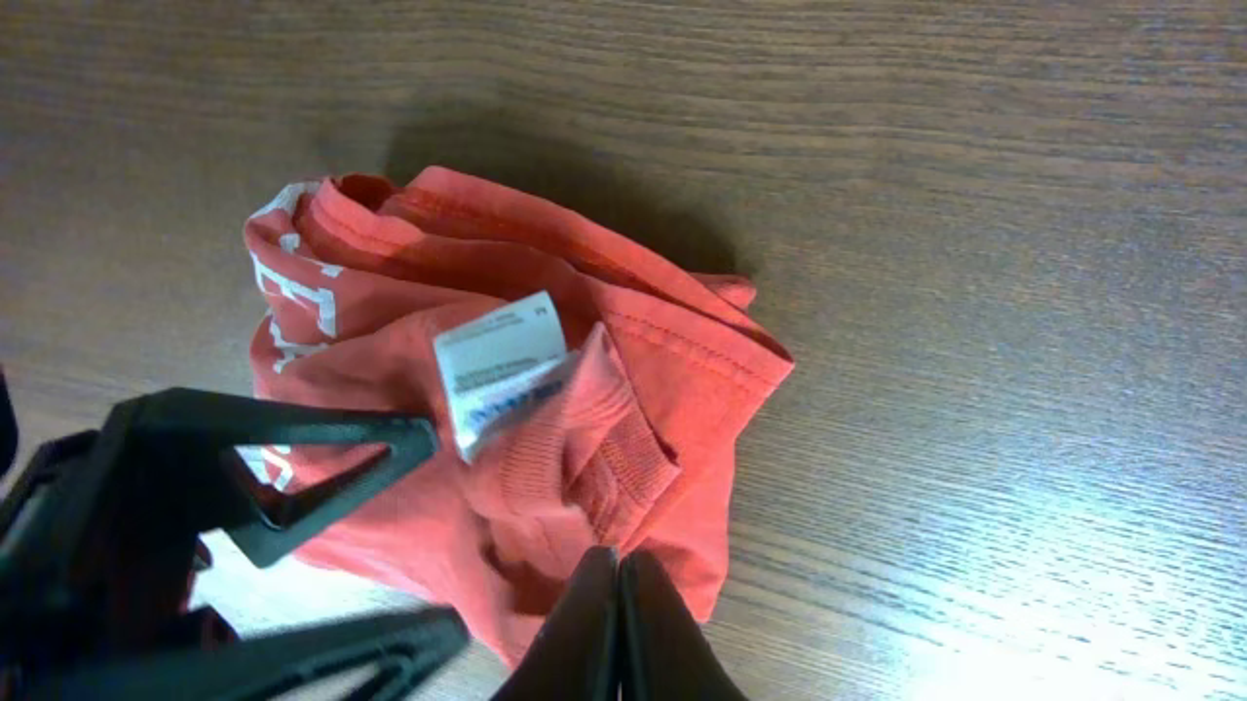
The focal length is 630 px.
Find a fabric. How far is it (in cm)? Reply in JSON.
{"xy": [386, 261], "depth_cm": 21.3}
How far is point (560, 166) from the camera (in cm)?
24.1
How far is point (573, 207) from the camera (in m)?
0.24
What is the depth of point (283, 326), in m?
0.23
